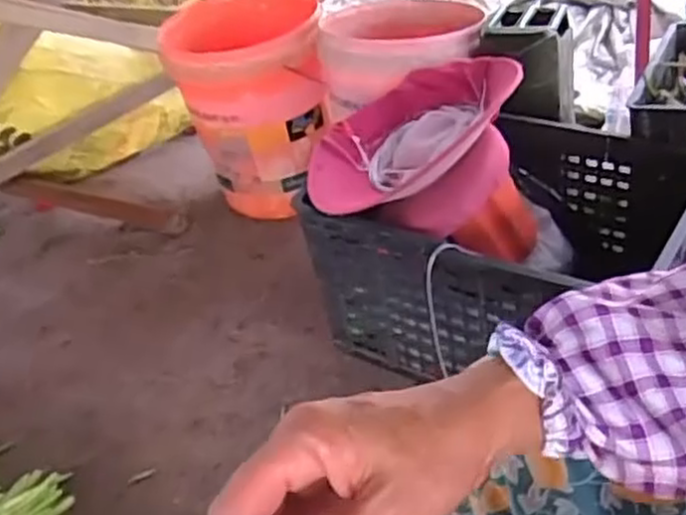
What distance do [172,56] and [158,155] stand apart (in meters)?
0.421

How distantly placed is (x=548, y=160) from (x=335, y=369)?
0.447 metres

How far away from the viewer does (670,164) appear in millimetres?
1038

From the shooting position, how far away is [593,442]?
316 mm

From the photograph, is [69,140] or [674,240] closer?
[674,240]

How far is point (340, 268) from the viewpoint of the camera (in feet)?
3.398

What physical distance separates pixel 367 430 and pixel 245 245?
117.7 centimetres

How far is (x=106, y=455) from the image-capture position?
1078 millimetres

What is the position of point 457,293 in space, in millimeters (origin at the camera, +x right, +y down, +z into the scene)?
(143, 45, 921)

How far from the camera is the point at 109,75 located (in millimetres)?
1708

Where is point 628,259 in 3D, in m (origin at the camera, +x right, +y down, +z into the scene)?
(0.438, 0.005, 1.104)

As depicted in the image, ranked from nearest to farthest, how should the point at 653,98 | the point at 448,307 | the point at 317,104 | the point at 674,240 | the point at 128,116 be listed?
the point at 674,240
the point at 448,307
the point at 653,98
the point at 317,104
the point at 128,116

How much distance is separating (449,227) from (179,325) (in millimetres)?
549

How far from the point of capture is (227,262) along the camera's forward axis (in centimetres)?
140.7

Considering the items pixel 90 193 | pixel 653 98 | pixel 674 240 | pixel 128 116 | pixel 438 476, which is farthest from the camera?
pixel 128 116

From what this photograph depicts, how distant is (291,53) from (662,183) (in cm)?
66.9

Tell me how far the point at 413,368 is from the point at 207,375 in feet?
1.068

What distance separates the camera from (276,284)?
134.4 cm

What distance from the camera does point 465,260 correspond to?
0.858 meters

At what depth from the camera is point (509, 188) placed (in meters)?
0.997

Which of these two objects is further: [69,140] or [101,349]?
[69,140]

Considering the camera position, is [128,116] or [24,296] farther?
[128,116]

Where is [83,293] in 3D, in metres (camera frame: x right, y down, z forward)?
(-0.452, 0.062, 1.409)
